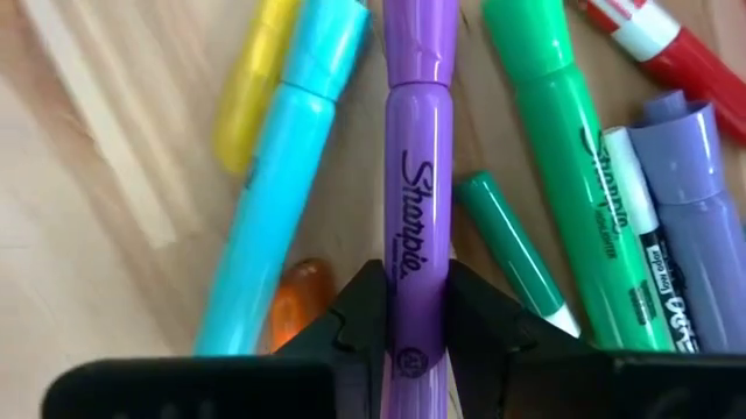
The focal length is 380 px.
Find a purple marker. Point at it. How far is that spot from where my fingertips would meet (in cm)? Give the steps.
Where the fingertips would meet: at (416, 274), depth: about 10.9 cm
Purple marker: at (417, 21), depth: about 8.2 cm
Ahead = object depth - fingertip depth = 8.2 - 10.9 = -2.7 cm
Right of the fingertips: about -0.2 cm
Down from the fingertips: about -6.0 cm
Straight-line distance = sqrt(ahead^2 + right^2 + down^2) = sqrt((-2.7)^2 + (-0.2)^2 + (-6.0)^2) = 6.6 cm
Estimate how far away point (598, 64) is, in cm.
10.1
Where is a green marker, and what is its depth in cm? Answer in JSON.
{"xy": [527, 23], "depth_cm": 8.8}
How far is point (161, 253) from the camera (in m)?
0.11
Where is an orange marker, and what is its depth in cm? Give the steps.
Position in the image: (304, 296)
Edge pixels: (269, 321), (331, 270)
Size in pixels = sqrt((331 - 269)^2 + (321 - 270)^2) = 80 px
True size: about 2.4 cm
Distance from the camera = focal length * true size / size in pixels = 380 * 2.4 / 80 = 11.4 cm
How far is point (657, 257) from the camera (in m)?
0.11
